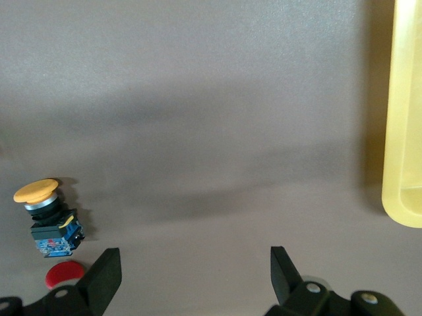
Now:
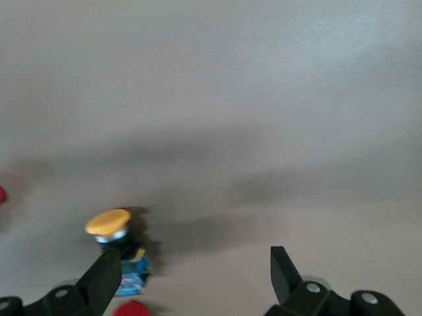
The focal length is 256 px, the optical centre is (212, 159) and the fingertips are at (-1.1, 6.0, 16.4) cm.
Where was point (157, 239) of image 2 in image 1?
[89, 207]
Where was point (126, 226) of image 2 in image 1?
[54, 195]
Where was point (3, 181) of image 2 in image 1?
out of view
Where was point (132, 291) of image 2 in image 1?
[62, 253]
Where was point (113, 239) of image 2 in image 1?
[40, 206]
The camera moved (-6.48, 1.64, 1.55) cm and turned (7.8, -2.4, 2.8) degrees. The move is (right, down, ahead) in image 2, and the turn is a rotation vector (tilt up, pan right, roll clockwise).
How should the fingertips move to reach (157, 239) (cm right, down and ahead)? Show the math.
In image 1: (89, 207)
Lens distortion: small
Corrected for the turn = (89, 207) rotated by (-7.8, 2.4, -2.8) degrees = (101, 249)
Parallax in x = 101 - 157 = -56 px
Pixels from centre = 101 - 212 = -111 px
Depth = (focal length * move right - pixels from centre * move ahead) / parallax = (256 * (-6.48) - (-111) * 1.55) / (-56) = (-1658.88 - (-172.05)) / (-56) = -1486.83 / (-56) = 26.6 cm
Right of the camera = (x - centre x) * depth / focal length = (157 - 212) * 26.6 / 256 = -5.7 cm
Down from the camera = (y - centre y) * depth / focal length = (239 - 159) * 26.6 / 256 = 8.3 cm
From the fingertips = (right, down, depth) - fingertips = (-5.7, 8.3, 26.6) - (-1.1, 6.0, 16.4) = (-4.6, 2.3, 10.2) cm
Between the fingers? no
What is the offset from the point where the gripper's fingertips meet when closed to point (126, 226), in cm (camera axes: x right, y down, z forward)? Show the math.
In image 1: (54, 195)
Lens distortion: small
Corrected for the turn = (54, 195) rotated by (-7.8, 2.4, -2.8) degrees = (67, 238)
Parallax in x = 67 - 126 = -59 px
Pixels from centre = 67 - 212 = -145 px
Depth = (focal length * move right - pixels from centre * move ahead) / parallax = (256 * (-6.48) - (-145) * 1.55) / (-59) = (-1658.88 - (-224.75)) / (-59) = -1434.13 / (-59) = 24.3 cm
Right of the camera = (x - centre x) * depth / focal length = (126 - 212) * 24.3 / 256 = -8.2 cm
Down from the camera = (y - centre y) * depth / focal length = (226 - 159) * 24.3 / 256 = 6.4 cm
From the fingertips = (right, down, depth) - fingertips = (-8.2, 6.4, 24.3) - (-1.1, 6.0, 16.4) = (-7.1, 0.4, 7.9) cm
Between the fingers? no
